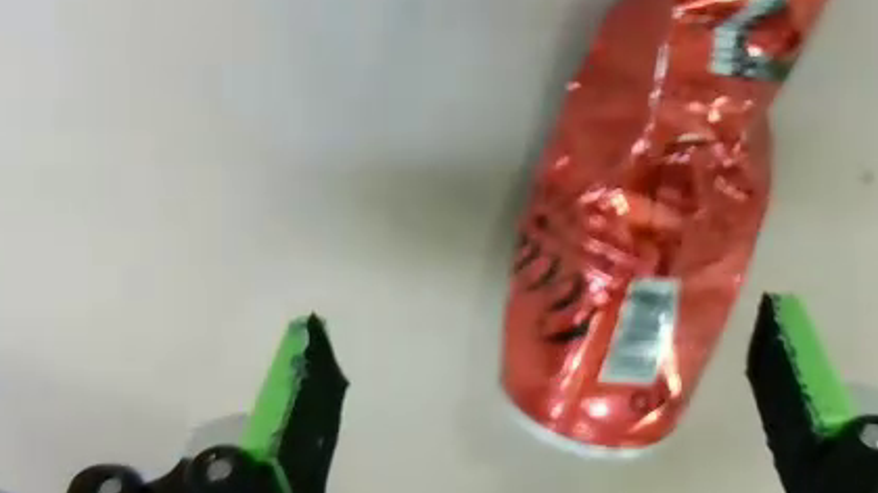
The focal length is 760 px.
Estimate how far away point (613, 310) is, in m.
0.165
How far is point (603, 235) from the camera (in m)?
0.164
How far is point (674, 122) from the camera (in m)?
0.155
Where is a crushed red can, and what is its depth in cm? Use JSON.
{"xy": [651, 184], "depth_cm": 16.0}
